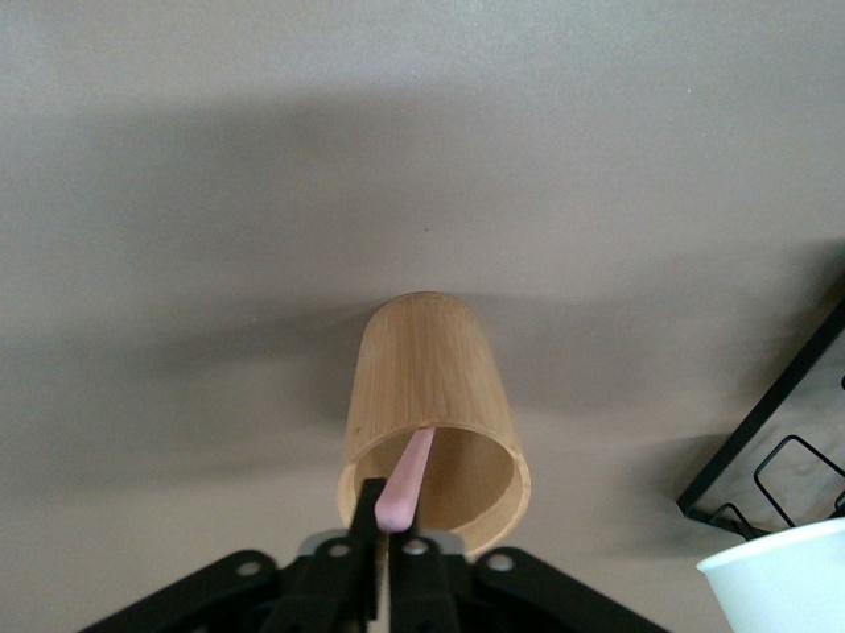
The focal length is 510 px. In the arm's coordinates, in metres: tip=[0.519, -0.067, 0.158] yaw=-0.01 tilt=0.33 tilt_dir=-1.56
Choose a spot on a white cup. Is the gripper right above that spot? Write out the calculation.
White cup: at (779, 583)
Spot straight below the gripper: (397, 406)
Error right in the image ≈ 0.199 m
Error up in the image ≈ -0.120 m
Image right, in the arm's axes = (cos(yaw), sin(yaw)) = (cos(-0.01), sin(-0.01)) = (1.000, -0.010)
Image up, in the arm's axes = (-sin(yaw), cos(yaw)) = (0.010, 1.000)
Move = error right · image right + error up · image up = 0.199 · (1.000, -0.010) + (-0.120) · (0.010, 1.000) = (0.198, -0.122) m
Target = tip + move = (0.519, -0.067) + (0.198, -0.122) = (0.717, -0.189) m
Distance to move = √(0.198² + (-0.122)²) = 0.233 m
Lined up (within 0.02 m)? 0.233 ≥ 0.02, so no
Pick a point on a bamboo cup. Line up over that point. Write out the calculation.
Bamboo cup: at (427, 372)
Spot straight below the gripper: (397, 406)
Error right in the image ≈ 0.013 m
Error up in the image ≈ 0.002 m
Image right, in the arm's axes = (cos(yaw), sin(yaw)) = (cos(-0.01), sin(-0.01)) = (1.000, -0.010)
Image up, in the arm's axes = (-sin(yaw), cos(yaw)) = (0.010, 1.000)
Move = error right · image right + error up · image up = 0.013 · (1.000, -0.010) + 0.002 · (0.010, 1.000) = (0.013, 0.002) m
Target = tip + move = (0.519, -0.067) + (0.013, 0.002) = (0.532, -0.065) m
Distance to move = √(0.013² + 0.002²) = 0.013 m
Lined up before moving (within 0.02 m)? 0.013 < 0.02, so yes
